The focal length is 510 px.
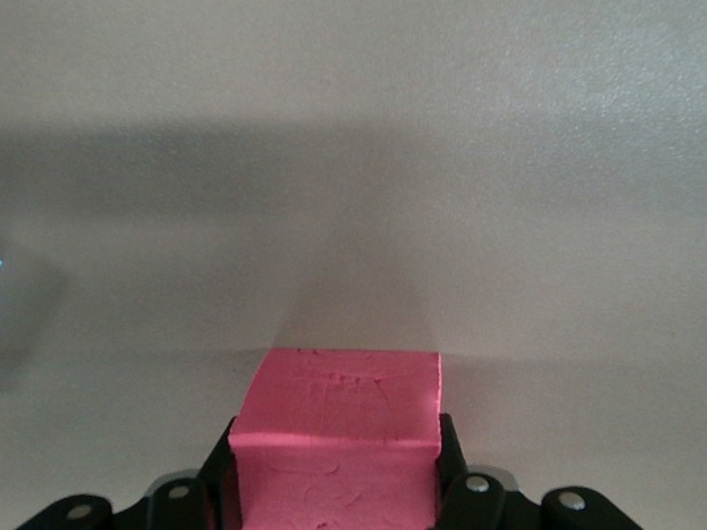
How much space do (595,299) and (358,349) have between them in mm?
83

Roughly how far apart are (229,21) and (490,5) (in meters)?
0.081

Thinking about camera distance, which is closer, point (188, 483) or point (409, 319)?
point (188, 483)

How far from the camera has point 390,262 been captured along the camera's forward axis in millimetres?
174

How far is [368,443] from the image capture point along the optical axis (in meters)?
0.133

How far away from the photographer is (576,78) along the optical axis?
0.500 feet

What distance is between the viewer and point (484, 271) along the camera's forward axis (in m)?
0.171

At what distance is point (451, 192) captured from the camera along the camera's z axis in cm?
16.6

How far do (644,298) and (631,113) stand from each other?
0.200ft

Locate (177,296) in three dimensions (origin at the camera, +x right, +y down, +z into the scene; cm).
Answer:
(-6.3, 1.1, 18.6)

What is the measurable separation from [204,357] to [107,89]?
3.86 inches

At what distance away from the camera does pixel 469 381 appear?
0.182m

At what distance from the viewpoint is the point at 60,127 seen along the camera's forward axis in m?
0.175

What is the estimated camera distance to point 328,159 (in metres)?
0.167

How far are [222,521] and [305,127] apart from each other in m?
0.115

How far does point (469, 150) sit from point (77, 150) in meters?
0.132

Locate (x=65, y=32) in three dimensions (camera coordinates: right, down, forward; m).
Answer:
(-0.093, -0.076, 0.166)

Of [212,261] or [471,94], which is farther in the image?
[212,261]

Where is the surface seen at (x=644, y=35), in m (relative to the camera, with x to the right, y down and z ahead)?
(0.087, -0.069, 0.147)

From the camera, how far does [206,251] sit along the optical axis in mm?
180

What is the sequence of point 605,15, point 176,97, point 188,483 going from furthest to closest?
point 176,97 > point 605,15 > point 188,483

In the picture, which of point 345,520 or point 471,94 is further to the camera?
point 471,94

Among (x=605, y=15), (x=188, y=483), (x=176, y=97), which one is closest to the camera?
(x=188, y=483)
